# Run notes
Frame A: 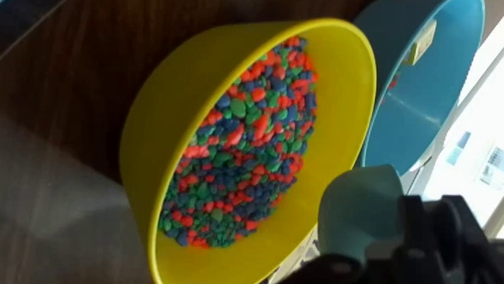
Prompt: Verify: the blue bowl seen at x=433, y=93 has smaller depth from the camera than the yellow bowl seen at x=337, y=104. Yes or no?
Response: no

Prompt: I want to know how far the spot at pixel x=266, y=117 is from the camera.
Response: 0.292 m

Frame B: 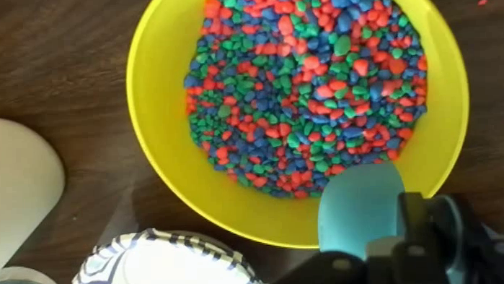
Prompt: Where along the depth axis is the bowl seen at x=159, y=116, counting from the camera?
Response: 0.306 m

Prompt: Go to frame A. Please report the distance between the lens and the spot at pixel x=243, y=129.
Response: 0.293 m

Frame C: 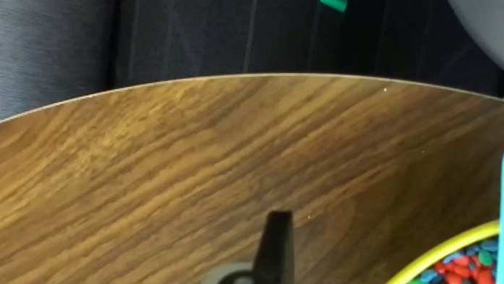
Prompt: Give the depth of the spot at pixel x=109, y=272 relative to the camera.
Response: 0.249 m

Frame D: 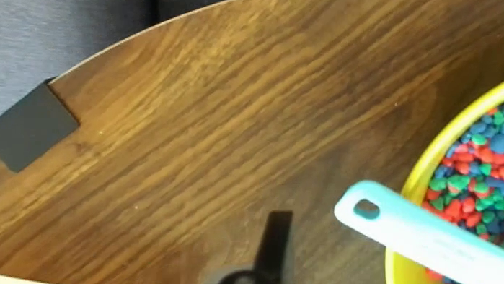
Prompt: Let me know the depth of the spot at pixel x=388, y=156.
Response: 0.264 m

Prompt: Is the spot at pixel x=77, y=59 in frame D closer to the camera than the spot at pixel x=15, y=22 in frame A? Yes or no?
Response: no

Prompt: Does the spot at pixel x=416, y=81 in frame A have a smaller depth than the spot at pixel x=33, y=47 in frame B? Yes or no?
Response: no

